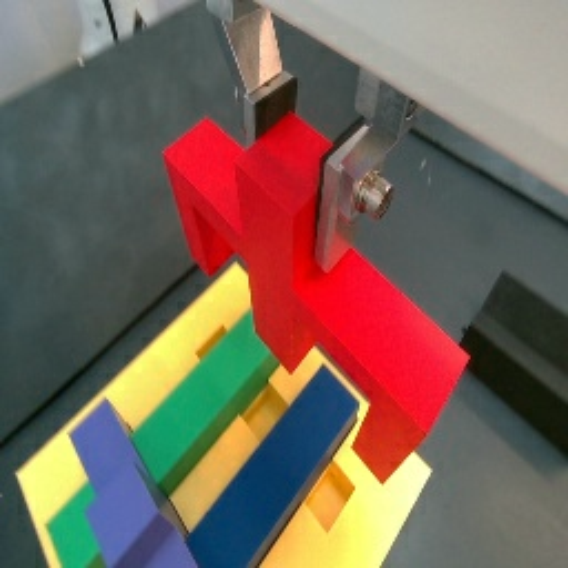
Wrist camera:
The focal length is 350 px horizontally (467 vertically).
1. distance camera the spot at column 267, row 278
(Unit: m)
0.158 m
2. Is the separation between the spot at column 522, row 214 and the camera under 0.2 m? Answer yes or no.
no
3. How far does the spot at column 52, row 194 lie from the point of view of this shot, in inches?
13.9 in
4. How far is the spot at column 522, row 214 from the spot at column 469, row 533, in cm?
32.9 cm
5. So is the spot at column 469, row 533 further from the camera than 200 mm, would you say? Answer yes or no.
yes
